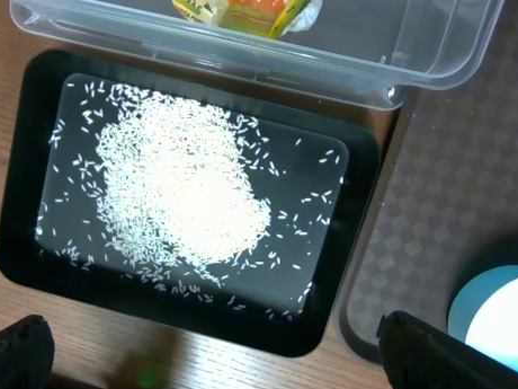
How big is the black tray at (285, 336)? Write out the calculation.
Real size ≈ 28.3 cm
Edges: (10, 158), (351, 248)
Apparent size = √((351 - 10)² + (248 - 158)²) = 353 px
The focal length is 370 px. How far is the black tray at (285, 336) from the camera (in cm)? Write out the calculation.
Depth = focal length · real size / apparent size = 370 · 28.3 / 353 = 29.7 cm
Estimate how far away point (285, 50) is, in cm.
20.4
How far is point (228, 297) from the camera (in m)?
0.324
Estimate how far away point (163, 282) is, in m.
0.325
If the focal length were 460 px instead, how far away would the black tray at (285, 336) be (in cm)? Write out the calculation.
Depth = focal length · real size / apparent size = 460 · 28.3 / 353 = 36.9 cm
